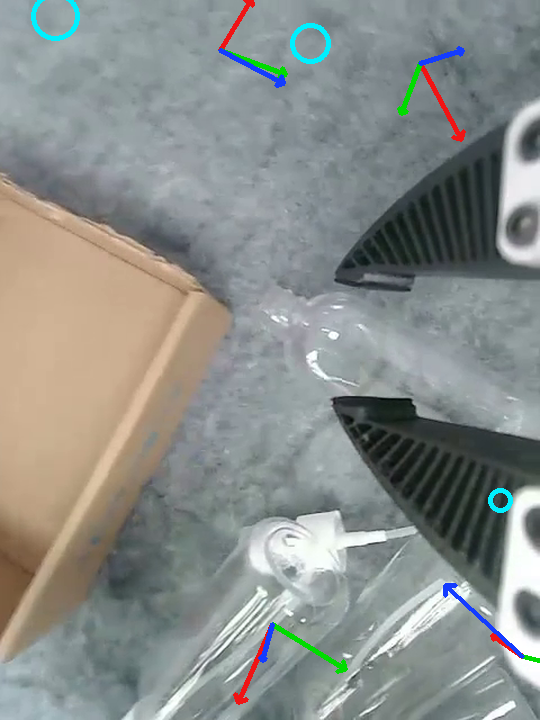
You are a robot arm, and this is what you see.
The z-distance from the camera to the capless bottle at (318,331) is 0.220 metres.
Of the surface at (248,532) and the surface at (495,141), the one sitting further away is the surface at (248,532).
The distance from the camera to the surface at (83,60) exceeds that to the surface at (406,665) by 0.050 metres.
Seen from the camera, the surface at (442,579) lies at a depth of 0.202 metres.
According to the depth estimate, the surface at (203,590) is 0.221 metres from the camera.
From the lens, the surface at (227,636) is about 0.217 metres away.
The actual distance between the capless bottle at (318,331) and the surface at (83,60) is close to 0.180 metres.
